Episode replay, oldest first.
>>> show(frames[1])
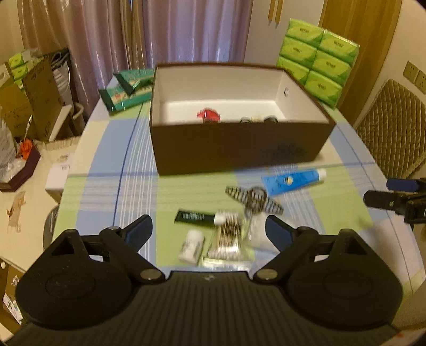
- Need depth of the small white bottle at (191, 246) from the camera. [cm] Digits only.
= 26
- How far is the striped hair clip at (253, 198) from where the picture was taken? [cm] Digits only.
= 30
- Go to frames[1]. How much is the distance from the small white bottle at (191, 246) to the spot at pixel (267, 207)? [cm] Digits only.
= 15
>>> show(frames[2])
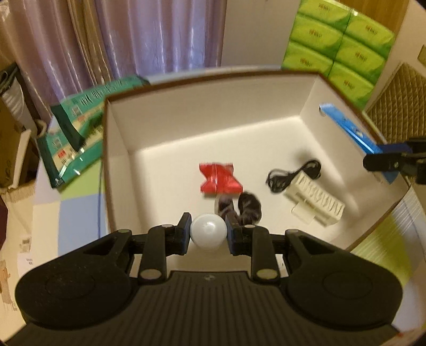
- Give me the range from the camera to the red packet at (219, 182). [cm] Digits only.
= 25
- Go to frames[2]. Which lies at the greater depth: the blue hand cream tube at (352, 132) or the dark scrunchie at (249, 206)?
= dark scrunchie
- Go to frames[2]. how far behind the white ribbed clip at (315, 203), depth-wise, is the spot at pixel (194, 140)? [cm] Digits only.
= 9
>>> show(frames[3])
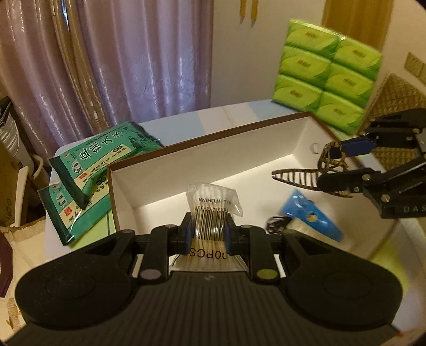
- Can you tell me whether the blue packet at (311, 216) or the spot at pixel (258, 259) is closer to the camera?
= spot at pixel (258, 259)
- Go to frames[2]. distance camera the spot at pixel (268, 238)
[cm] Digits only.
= 9
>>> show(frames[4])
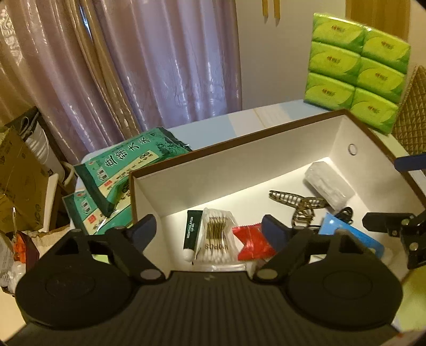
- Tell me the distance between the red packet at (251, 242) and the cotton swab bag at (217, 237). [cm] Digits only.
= 5
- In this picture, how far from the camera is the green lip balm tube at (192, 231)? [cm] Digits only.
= 28
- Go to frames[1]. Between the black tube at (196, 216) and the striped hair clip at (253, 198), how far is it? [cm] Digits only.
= 9
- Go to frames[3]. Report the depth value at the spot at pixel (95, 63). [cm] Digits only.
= 89
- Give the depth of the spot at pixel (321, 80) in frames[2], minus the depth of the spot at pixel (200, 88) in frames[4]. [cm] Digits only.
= -97
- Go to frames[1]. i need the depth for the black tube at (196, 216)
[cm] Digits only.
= 30
